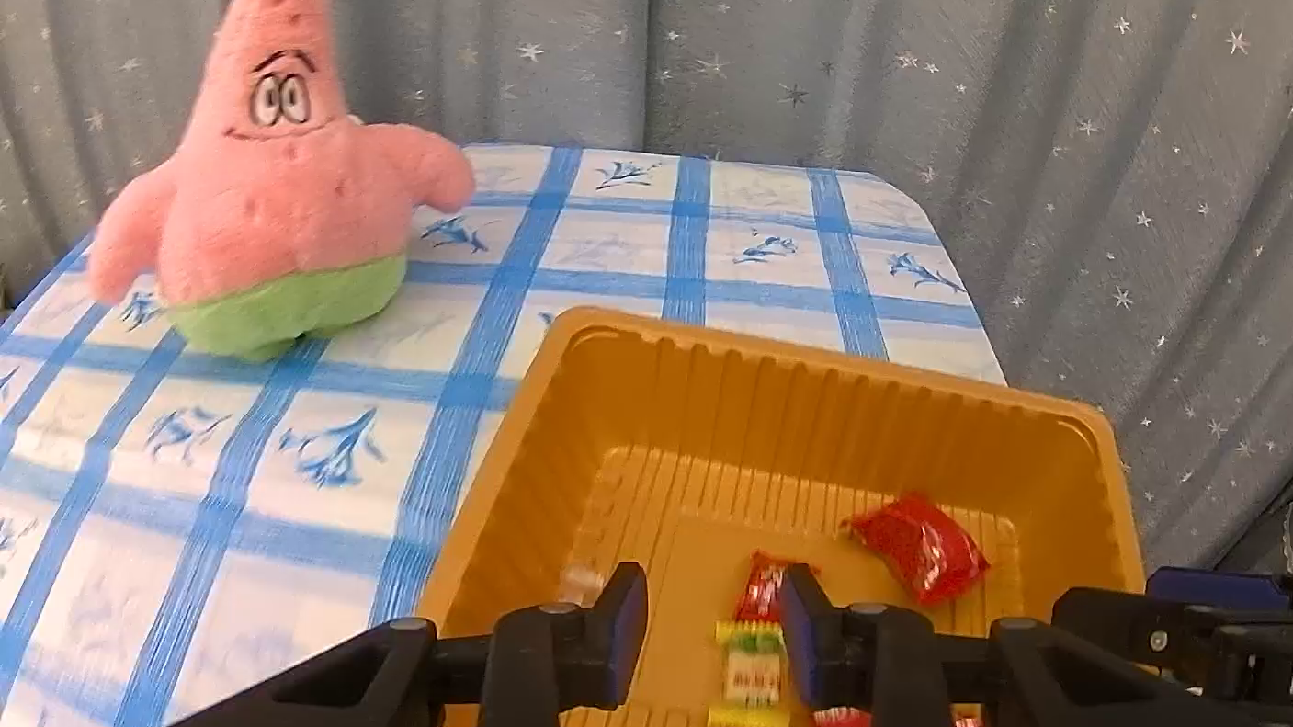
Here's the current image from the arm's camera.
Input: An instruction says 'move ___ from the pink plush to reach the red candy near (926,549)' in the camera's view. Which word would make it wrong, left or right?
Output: left
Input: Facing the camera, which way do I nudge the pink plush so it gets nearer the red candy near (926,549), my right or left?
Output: left
